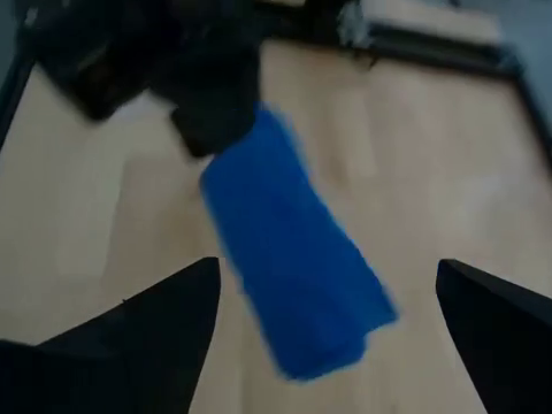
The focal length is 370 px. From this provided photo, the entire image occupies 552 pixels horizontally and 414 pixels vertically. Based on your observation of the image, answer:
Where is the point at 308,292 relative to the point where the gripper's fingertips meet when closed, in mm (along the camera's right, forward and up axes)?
(-2, 42, -16)

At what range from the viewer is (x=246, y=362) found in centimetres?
34.0

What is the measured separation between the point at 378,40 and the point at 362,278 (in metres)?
0.547

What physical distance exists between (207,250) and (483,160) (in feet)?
1.375

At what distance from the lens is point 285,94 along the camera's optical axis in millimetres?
512

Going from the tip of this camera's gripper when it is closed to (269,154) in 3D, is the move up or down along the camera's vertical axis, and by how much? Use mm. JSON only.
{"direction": "up", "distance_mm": 43}

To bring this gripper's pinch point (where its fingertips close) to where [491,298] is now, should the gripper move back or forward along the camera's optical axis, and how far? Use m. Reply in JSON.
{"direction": "back", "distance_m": 0.031}

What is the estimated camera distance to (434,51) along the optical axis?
614mm

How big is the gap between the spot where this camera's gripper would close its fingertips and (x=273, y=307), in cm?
5.6

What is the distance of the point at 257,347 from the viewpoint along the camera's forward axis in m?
0.349

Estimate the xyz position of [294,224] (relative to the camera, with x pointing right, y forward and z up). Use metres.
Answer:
(0.008, 0.160, -0.008)

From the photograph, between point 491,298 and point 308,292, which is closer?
point 491,298

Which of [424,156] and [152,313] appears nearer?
[152,313]

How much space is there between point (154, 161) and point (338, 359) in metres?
0.338

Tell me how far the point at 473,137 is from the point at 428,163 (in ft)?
0.362

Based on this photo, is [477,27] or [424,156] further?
[477,27]

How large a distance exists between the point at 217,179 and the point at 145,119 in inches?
12.41

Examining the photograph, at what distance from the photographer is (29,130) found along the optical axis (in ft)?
1.341

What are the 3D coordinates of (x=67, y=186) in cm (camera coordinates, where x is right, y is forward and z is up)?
(-21.1, 38.7, 2.0)

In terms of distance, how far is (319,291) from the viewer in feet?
0.492

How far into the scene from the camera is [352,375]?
1.160 feet

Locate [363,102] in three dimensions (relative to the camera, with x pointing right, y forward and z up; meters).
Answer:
(0.128, 0.537, 0.151)

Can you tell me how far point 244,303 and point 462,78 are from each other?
20.89 inches

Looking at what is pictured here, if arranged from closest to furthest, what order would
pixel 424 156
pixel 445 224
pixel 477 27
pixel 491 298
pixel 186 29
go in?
pixel 491 298 → pixel 186 29 → pixel 445 224 → pixel 424 156 → pixel 477 27

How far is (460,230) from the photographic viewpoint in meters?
0.463

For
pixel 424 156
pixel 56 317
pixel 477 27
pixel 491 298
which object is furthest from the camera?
pixel 477 27

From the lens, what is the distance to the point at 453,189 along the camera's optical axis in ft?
1.620
